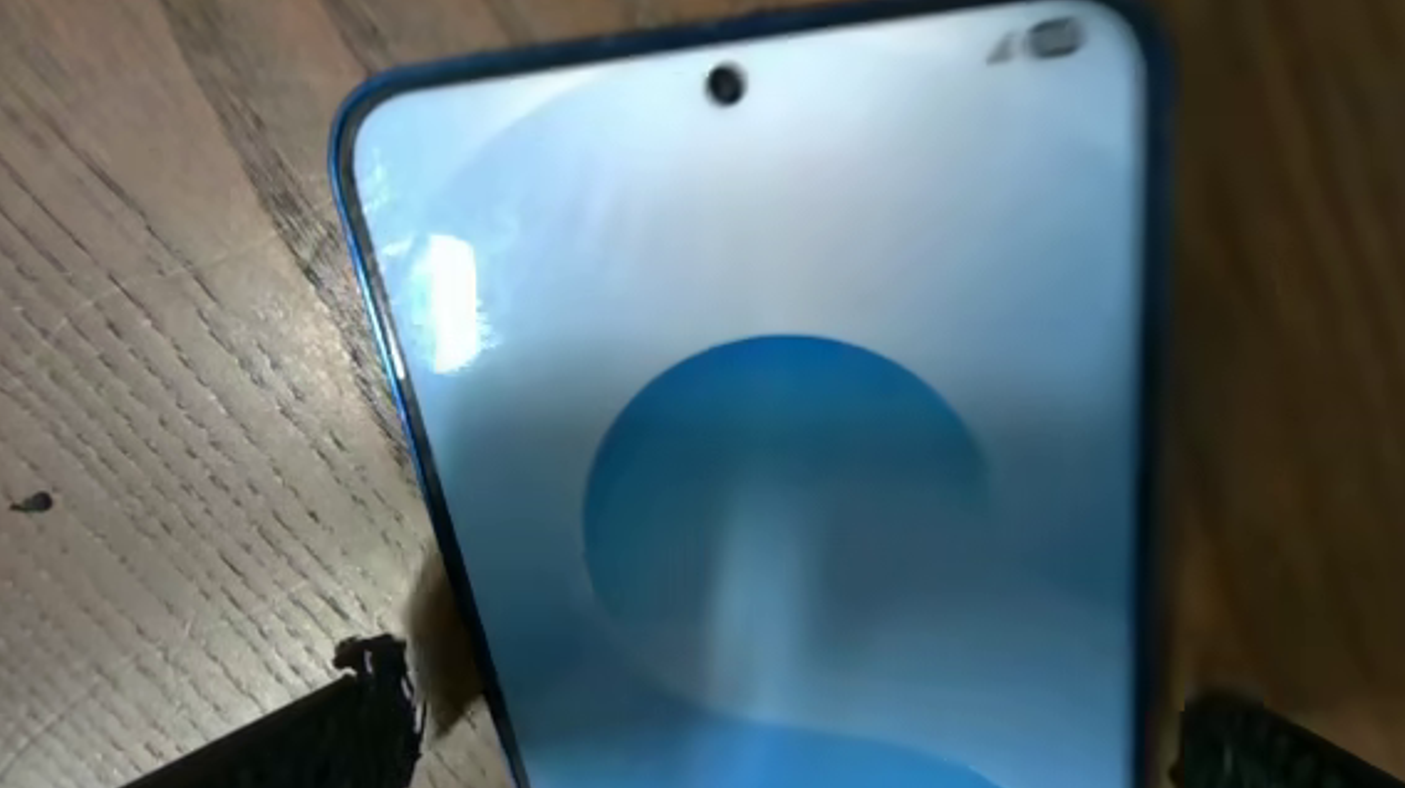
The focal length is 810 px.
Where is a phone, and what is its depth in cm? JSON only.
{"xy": [757, 246], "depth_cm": 7.9}
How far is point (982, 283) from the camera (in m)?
0.080
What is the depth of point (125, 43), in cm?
7.7
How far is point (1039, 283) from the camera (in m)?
0.080
